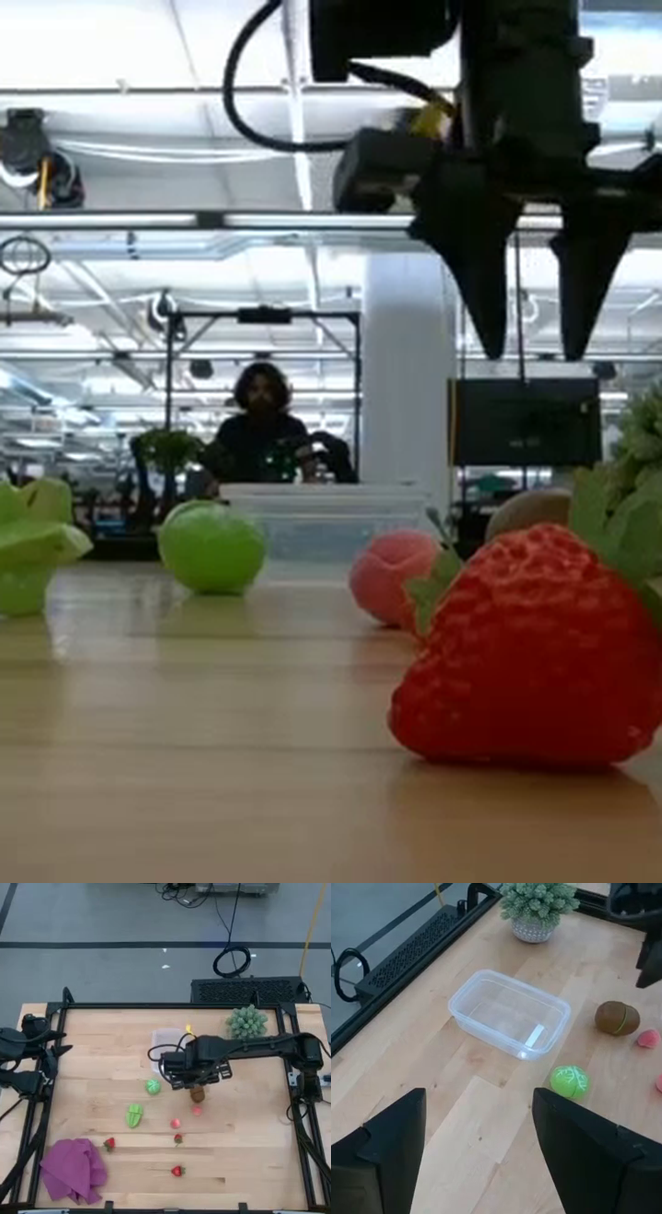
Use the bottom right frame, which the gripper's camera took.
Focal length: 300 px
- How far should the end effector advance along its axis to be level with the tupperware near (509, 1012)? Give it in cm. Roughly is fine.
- 42 centimetres ahead.
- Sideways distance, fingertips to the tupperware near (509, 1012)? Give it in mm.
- Maybe 84 millimetres to the right.
